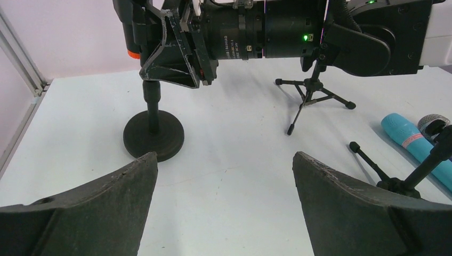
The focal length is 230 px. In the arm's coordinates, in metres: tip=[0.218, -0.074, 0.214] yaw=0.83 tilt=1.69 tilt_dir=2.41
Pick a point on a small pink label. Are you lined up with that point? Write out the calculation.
Small pink label: pixel (418, 135)
Spot straight below the gripper: below the image
Error right in the image: about 0.358 m
Error up in the image: about 0.204 m
Image right, in the arm's axes = (cos(yaw), sin(yaw)) = (cos(0.83), sin(0.83)) = (0.675, 0.738)
Image up, in the arm's axes = (-sin(yaw), cos(yaw)) = (-0.738, 0.675)
Move = error right * image right + error up * image up = 0.358 * (0.675, 0.738) + 0.204 * (-0.738, 0.675) = (0.091, 0.402) m
Goal = tip + move = (0.218, -0.074) + (0.091, 0.402) = (0.309, 0.328) m
Length of the move = sqrt(0.091^2 + 0.402^2) = 0.412 m
Lined up (within 0.02 m)? 0.412 >= 0.02, so no
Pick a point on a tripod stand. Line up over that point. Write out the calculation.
Tripod stand: pixel (311, 82)
Spot straight below the gripper: below the image
Error right in the image: about 0.182 m
Error up in the image: about 0.327 m
Image right, in the arm's axes = (cos(yaw), sin(yaw)) = (cos(0.83), sin(0.83)) = (0.675, 0.738)
Image up, in the arm's axes = (-sin(yaw), cos(yaw)) = (-0.738, 0.675)
Move = error right * image right + error up * image up = 0.182 * (0.675, 0.738) + 0.327 * (-0.738, 0.675) = (-0.118, 0.355) m
Goal = tip + move = (0.218, -0.074) + (-0.118, 0.355) = (0.100, 0.281) m
Length of the move = sqrt((-0.118)^2 + 0.355^2) = 0.374 m
Lined up to begin with (within 0.02 m)? 0.374 >= 0.02, so no
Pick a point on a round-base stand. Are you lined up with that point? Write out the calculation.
Round-base stand: pixel (162, 142)
Spot straight below the gripper: below the image
Error right in the image: about -0.117 m
Error up in the image: about 0.195 m
Image right, in the arm's axes = (cos(yaw), sin(yaw)) = (cos(0.83), sin(0.83)) = (0.675, 0.738)
Image up, in the arm's axes = (-sin(yaw), cos(yaw)) = (-0.738, 0.675)
Move = error right * image right + error up * image up = -0.117 * (0.675, 0.738) + 0.195 * (-0.738, 0.675) = (-0.223, 0.045) m
Goal = tip + move = (0.218, -0.074) + (-0.223, 0.045) = (-0.005, -0.029) m
Length of the move = sqrt((-0.223)^2 + 0.045^2) = 0.227 m
Lined up (within 0.02 m)? 0.227 >= 0.02, so no
